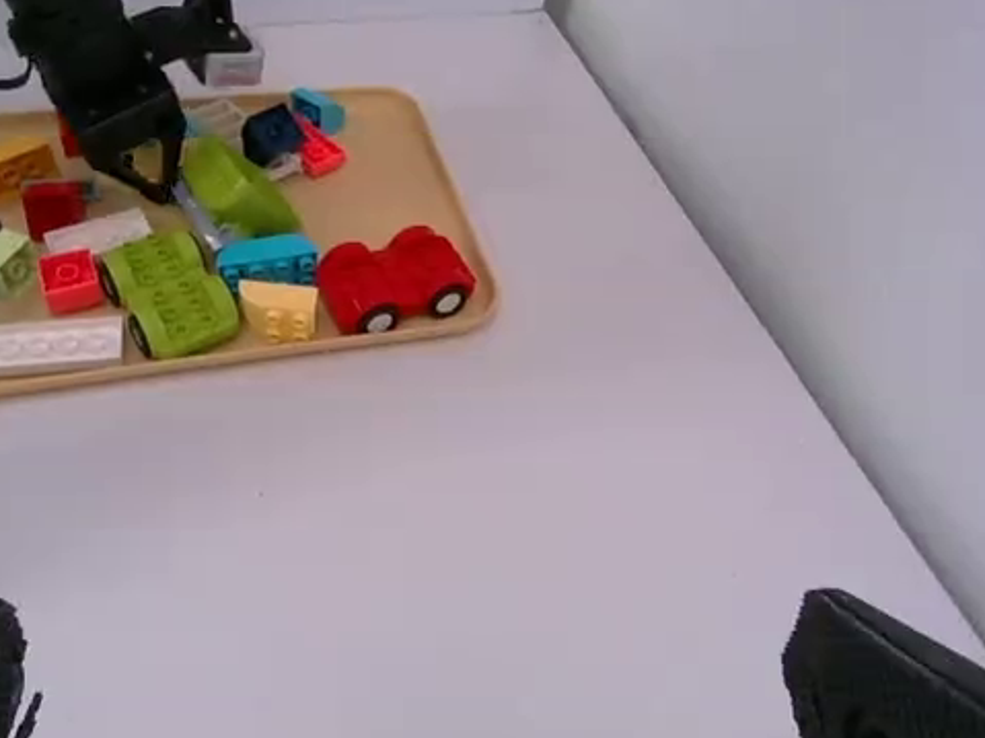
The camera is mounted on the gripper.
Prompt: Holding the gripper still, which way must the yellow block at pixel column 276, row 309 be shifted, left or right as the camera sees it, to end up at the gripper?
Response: right

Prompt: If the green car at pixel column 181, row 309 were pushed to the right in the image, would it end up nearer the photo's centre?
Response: yes

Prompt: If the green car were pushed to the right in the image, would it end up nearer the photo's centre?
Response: yes

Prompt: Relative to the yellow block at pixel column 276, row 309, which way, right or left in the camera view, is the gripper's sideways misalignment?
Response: right

